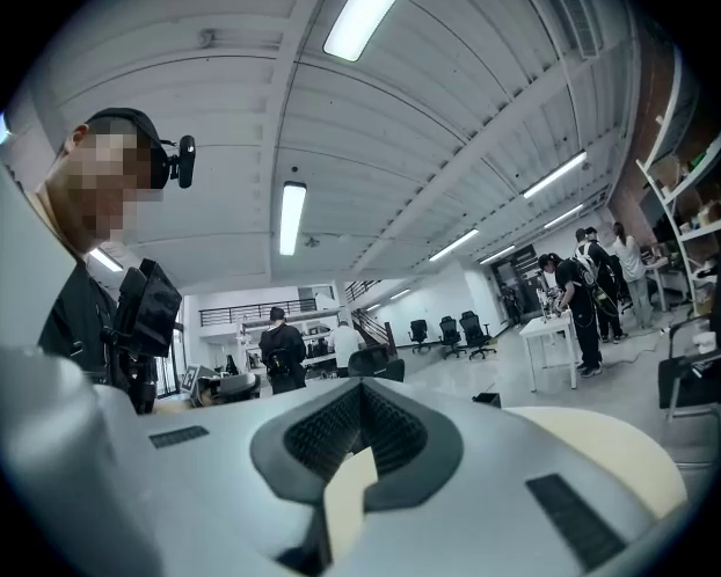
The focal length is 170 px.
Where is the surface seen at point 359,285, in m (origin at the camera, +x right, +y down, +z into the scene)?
(-0.018, -0.094, 5.809)

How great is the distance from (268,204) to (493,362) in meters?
4.549

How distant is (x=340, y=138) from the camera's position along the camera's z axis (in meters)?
1.309

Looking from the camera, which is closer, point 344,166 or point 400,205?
point 344,166

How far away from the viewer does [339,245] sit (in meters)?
3.097

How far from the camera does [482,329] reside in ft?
14.069

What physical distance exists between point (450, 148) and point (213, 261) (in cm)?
369.2

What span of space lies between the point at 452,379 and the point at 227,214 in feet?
14.380

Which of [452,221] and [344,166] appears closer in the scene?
[344,166]

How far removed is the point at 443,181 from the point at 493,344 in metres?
4.479

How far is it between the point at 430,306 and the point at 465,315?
4.659 ft

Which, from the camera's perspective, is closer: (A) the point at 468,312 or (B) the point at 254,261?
(B) the point at 254,261

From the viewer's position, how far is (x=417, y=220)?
9.444ft

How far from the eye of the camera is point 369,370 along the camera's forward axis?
3.477 ft

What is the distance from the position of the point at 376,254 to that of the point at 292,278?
72.42 inches

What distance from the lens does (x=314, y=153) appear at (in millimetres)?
1393

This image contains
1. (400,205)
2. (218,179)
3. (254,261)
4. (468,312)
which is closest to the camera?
(218,179)

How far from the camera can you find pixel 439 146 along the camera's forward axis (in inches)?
59.66

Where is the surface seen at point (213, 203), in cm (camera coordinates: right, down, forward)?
(-160.7, -94.6, 149.2)

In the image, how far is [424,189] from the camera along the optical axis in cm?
210.2

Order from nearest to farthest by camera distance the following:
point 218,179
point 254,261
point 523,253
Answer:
1. point 218,179
2. point 254,261
3. point 523,253

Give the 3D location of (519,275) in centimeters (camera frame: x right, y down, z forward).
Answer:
(532.0, -48.6, 463.6)

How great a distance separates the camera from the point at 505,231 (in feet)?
12.818
